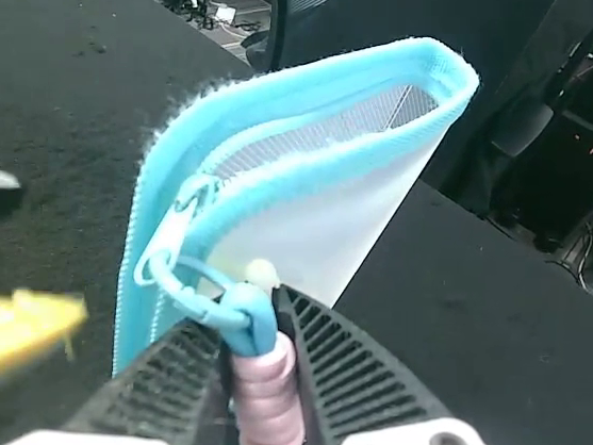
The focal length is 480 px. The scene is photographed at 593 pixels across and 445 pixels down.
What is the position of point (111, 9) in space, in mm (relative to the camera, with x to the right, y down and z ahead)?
(-211, -243, 551)

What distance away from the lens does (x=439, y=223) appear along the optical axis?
424 millimetres

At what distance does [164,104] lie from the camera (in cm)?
45.3

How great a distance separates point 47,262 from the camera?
0.317 meters

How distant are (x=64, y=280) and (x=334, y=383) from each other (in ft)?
0.873

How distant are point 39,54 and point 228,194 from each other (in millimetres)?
444

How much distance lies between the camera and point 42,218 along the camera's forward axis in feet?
1.110

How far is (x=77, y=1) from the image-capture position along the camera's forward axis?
549 mm

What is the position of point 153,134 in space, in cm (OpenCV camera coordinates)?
(-12.5, -7.7, 42.2)

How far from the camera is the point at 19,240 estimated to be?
32.3 cm

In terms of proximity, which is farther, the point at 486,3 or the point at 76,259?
the point at 486,3

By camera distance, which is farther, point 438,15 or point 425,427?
point 438,15

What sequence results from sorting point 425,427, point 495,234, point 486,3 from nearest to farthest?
point 425,427 → point 495,234 → point 486,3

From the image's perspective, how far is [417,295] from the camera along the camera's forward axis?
364 mm

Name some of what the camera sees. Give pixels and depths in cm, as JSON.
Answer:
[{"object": "pink bead", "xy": [268, 407], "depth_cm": 11.3}]

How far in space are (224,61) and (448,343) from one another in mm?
371

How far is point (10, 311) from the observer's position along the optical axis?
0.290 meters

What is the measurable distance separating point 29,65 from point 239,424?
45.0 centimetres
